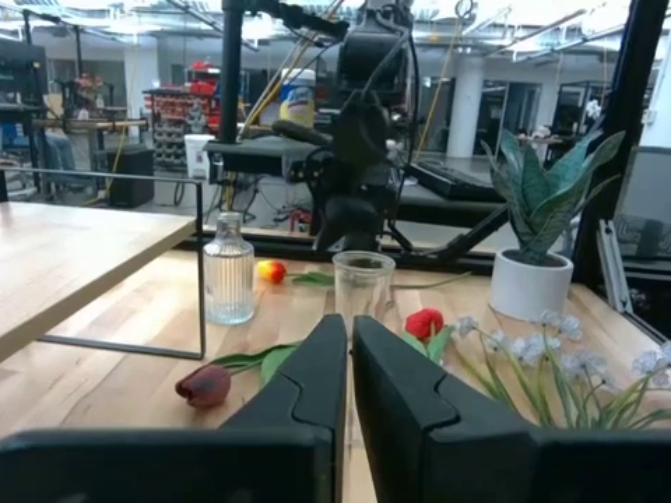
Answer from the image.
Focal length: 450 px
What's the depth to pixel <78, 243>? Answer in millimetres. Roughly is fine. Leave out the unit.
323
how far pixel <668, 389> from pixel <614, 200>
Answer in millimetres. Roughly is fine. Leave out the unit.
326
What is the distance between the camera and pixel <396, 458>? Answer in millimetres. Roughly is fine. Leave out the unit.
71
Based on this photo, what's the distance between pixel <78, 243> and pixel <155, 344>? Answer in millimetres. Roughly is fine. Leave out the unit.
176
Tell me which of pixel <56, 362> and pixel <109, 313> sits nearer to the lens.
pixel <56, 362>
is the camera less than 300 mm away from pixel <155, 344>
No.
